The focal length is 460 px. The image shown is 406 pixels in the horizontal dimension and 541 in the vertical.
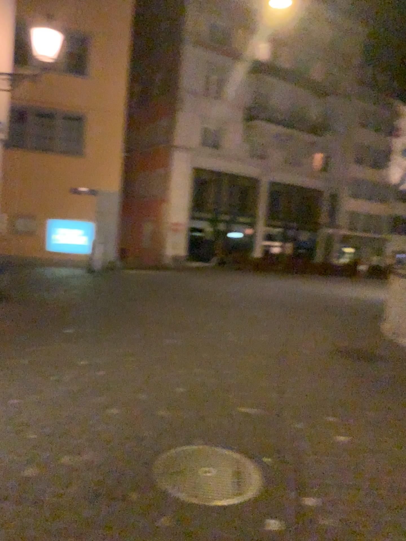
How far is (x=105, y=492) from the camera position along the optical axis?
2.70 meters

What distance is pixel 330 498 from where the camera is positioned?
2.81 metres

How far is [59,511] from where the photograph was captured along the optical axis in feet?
8.18

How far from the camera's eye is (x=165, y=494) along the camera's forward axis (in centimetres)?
274

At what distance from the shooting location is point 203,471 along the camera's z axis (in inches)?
119

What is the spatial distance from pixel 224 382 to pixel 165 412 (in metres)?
0.98

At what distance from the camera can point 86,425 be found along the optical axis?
139 inches

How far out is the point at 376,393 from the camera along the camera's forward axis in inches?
186

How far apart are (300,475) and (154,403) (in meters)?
1.50

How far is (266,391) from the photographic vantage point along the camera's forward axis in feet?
15.1

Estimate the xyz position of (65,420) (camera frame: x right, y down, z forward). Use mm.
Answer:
(-1070, 1222, 3584)

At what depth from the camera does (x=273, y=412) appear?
411 cm

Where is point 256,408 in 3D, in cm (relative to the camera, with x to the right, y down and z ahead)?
(49, 131, 418)

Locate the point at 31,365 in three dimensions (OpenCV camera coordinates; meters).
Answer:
(-1.77, 1.05, 4.77)
